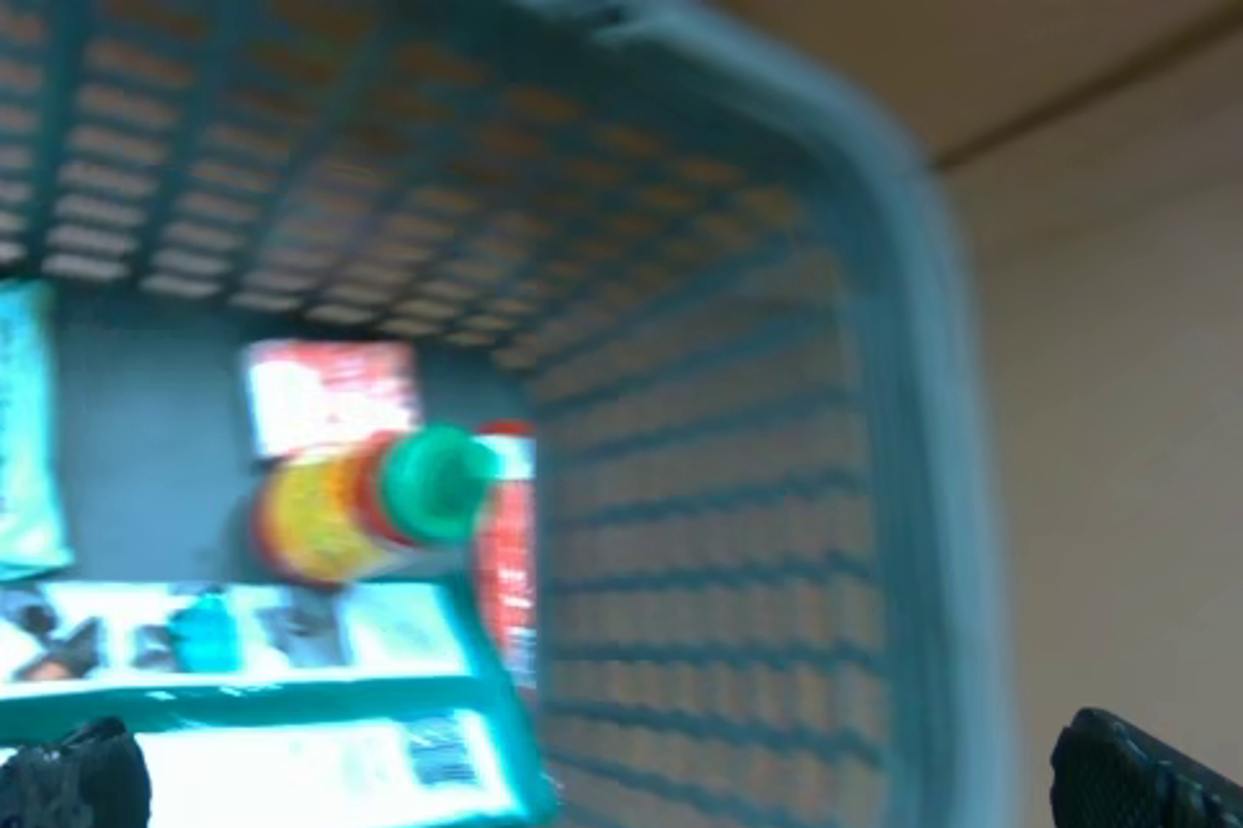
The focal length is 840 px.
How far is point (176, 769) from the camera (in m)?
0.299
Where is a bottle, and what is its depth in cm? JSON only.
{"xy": [375, 504], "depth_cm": 28.8}
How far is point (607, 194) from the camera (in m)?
0.321
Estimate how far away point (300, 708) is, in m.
0.336
